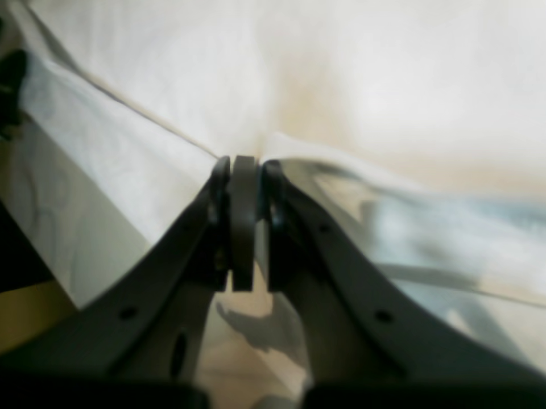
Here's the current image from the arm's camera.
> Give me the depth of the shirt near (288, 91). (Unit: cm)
18 centimeters
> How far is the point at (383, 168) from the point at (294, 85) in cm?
7 centimeters
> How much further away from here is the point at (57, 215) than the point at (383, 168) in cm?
19 centimeters
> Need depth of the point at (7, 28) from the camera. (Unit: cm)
40 centimeters
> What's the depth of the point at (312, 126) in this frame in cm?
17 centimeters
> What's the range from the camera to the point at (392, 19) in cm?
14 centimeters
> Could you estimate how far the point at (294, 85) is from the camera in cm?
17 centimeters
